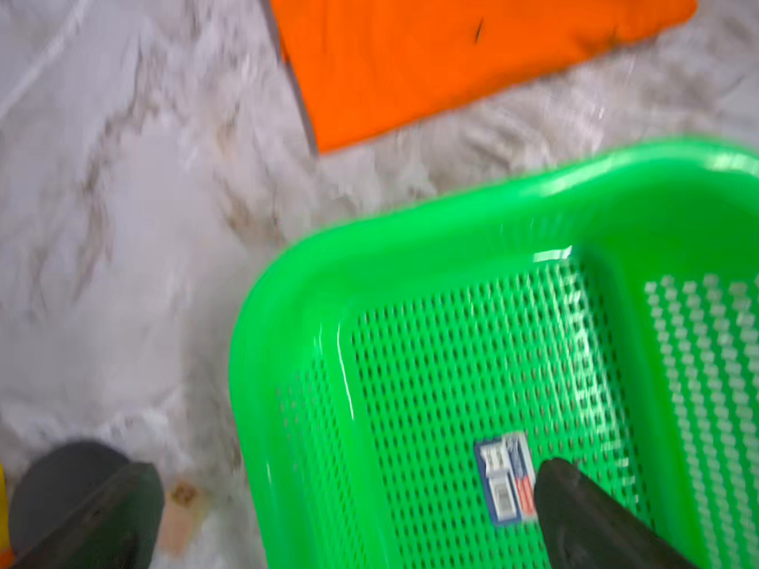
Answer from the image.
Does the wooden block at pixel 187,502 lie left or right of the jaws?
left
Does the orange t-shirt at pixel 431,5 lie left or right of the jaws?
right
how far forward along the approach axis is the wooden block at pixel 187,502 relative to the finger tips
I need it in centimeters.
10.1 cm
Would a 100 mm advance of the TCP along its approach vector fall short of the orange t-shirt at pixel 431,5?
yes
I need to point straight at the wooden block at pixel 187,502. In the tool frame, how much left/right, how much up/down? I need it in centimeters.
left: 11.1 cm, then down: 16.7 cm
